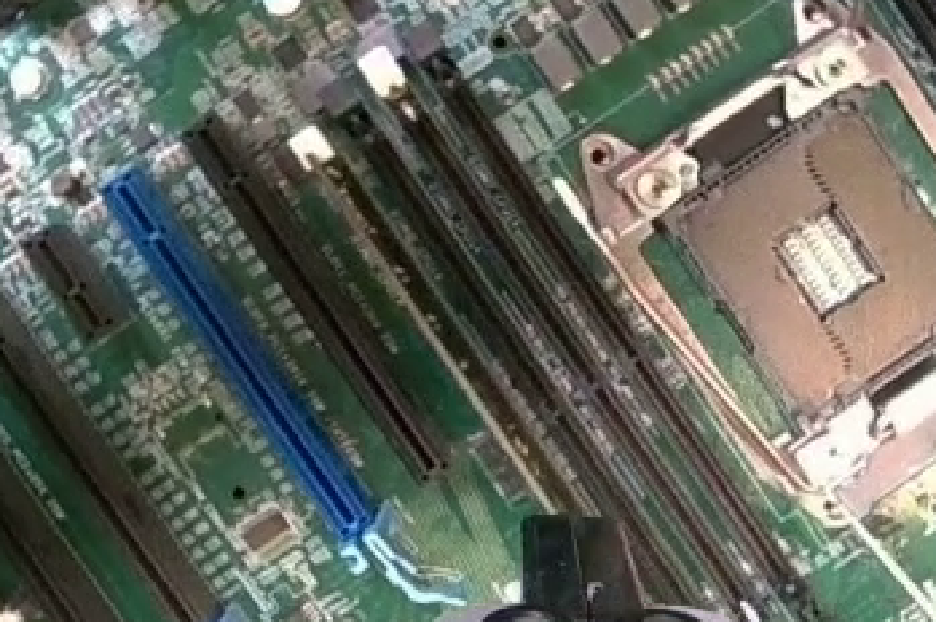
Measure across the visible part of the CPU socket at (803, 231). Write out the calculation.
True span ≈ 8.3 cm
Edge pixels: (718, 106), (931, 419)
Span in pixels = sqrt((931 - 718)^2 + (419 - 106)^2) = 379 px
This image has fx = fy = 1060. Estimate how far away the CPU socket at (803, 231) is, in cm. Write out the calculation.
Depth = focal length * true span / span in pixels = 1060 * 8.3 / 379 = 23.2 cm
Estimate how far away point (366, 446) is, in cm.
23.2
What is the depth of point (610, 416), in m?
0.23
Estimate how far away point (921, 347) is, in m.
0.23
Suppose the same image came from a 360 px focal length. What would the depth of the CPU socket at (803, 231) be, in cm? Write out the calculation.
Depth = focal length * true span / span in pixels = 360 * 8.3 / 379 = 7.9 cm
